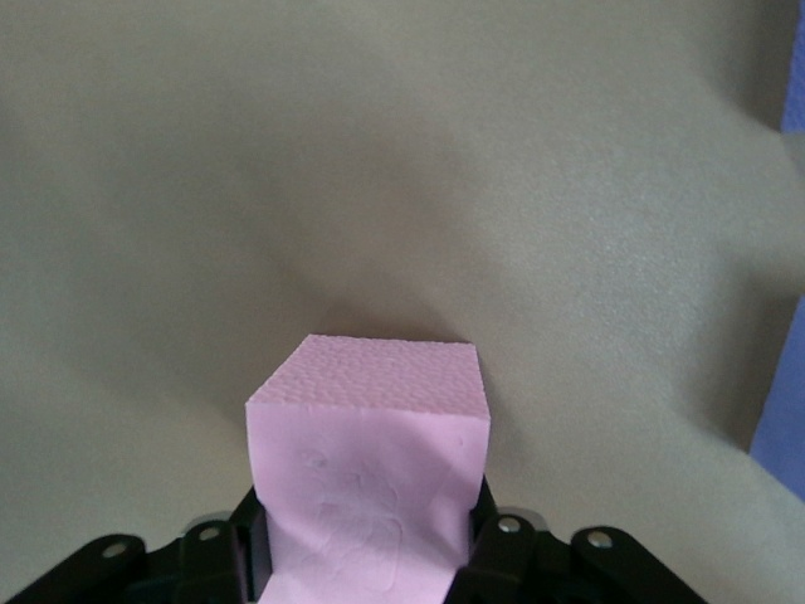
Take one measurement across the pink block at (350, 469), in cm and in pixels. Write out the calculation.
True span ≈ 5.7 cm
Edges: (252, 469), (482, 469)
Apparent span = 482 - 252 = 230 px
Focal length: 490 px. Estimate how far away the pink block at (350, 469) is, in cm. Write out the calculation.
Distance = focal length × true span / apparent span = 490 × 5.7 / 230 = 12.1 cm
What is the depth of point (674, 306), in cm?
15.9
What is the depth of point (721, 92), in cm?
14.4
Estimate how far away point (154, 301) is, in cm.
17.4
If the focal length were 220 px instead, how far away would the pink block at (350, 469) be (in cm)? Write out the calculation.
Distance = focal length × true span / apparent span = 220 × 5.7 / 230 = 5.5 cm
